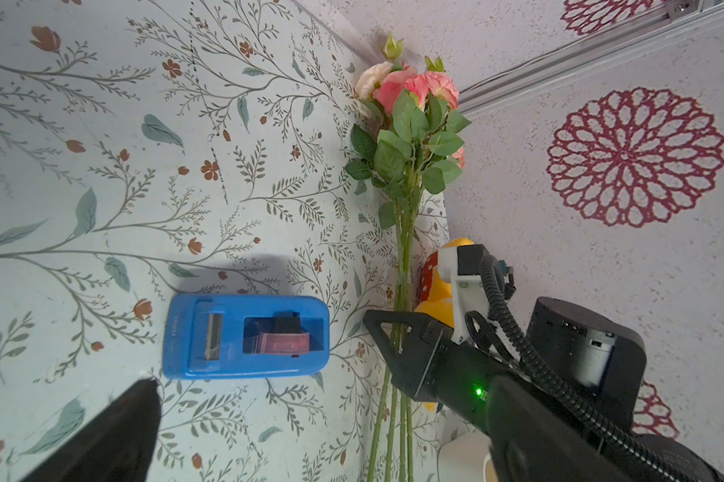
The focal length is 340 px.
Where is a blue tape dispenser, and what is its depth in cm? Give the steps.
Pixel: (230, 335)
Edges: (165, 336), (328, 336)
Span in pixels = 328 − 165 = 163 px
Real span ≈ 11.5 cm
Depth = focal length × real span ÷ span in pixels = 340 × 11.5 ÷ 163 = 24.0 cm
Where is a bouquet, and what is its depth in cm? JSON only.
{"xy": [408, 149], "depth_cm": 43.8}
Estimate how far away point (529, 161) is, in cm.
63.2
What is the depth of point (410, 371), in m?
0.314
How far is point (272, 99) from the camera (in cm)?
34.3
